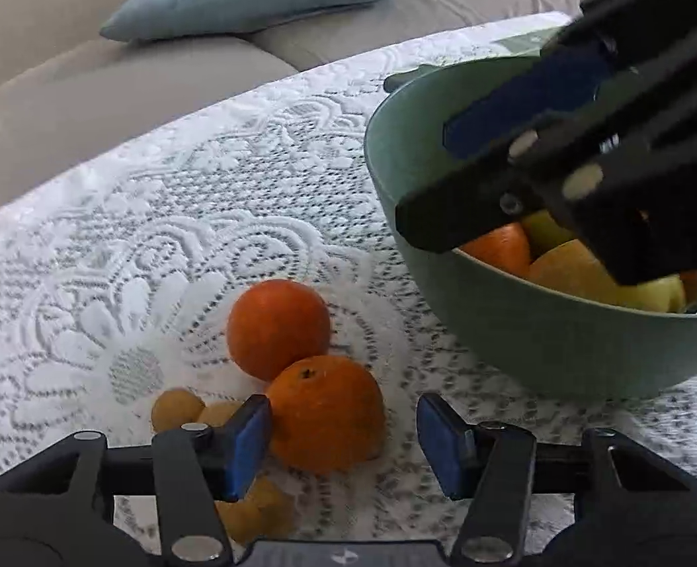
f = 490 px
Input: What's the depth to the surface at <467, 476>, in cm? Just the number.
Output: 10.5
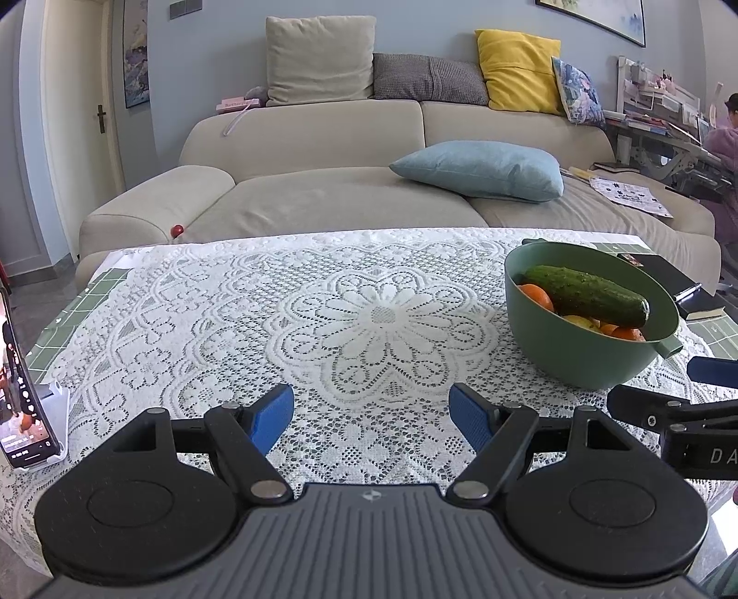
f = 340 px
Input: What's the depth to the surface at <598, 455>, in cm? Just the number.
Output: 6.4
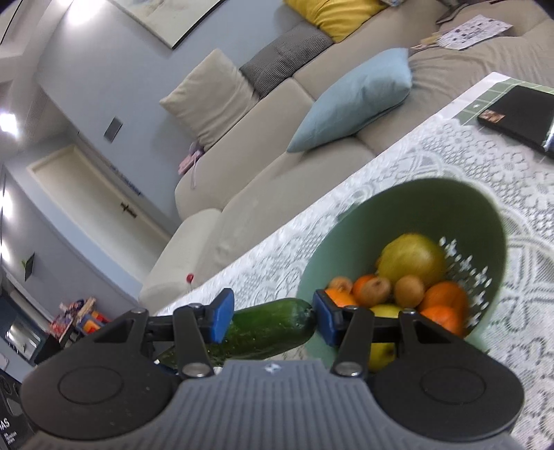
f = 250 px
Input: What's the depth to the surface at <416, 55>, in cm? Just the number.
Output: 70.9
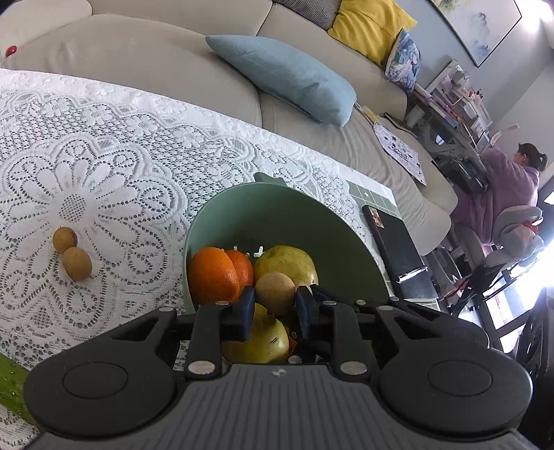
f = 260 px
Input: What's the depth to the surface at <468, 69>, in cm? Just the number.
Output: 120.9
